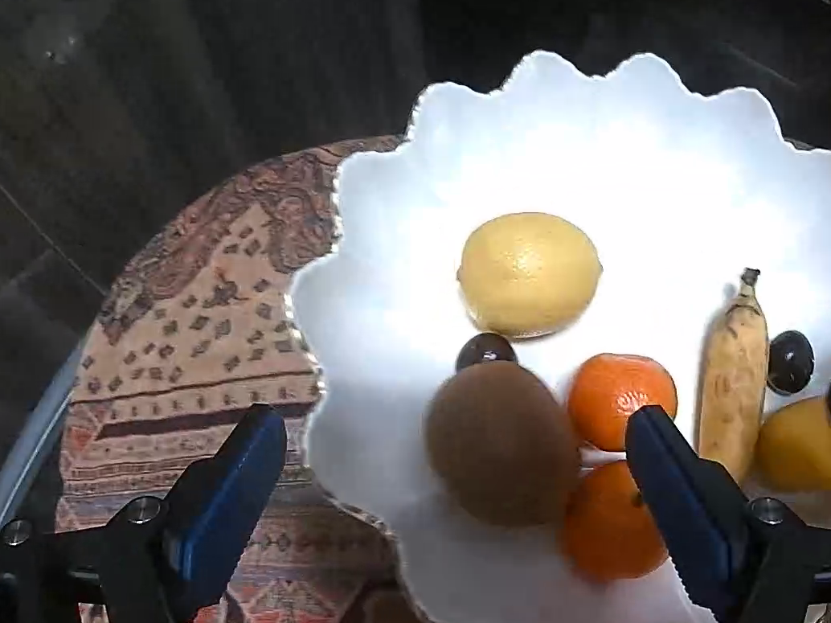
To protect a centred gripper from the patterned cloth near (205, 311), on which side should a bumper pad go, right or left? Left.
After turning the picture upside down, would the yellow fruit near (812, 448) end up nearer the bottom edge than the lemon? No.
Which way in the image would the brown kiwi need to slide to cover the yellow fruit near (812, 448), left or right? Right.
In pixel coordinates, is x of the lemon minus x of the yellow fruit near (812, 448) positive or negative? Negative.
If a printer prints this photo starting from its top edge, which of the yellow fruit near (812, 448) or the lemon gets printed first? The lemon.
